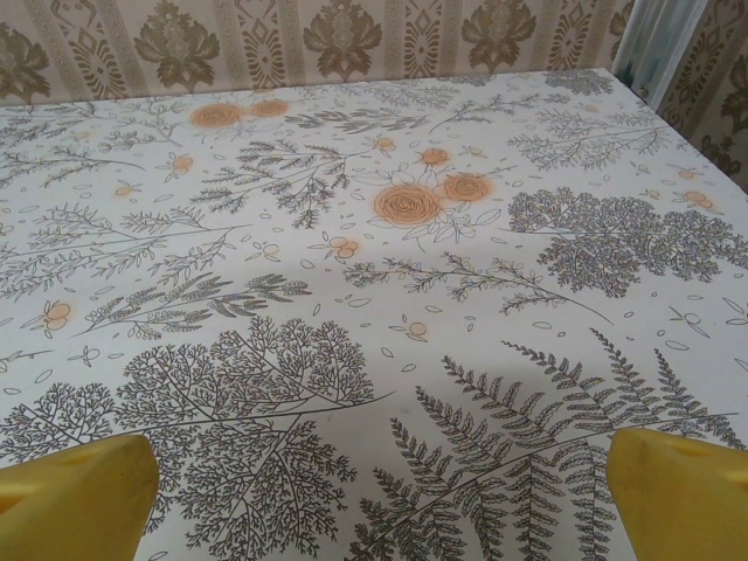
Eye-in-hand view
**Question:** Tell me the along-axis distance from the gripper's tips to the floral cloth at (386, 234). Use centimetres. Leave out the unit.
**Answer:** 17.7

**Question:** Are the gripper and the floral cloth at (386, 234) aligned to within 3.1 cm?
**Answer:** yes

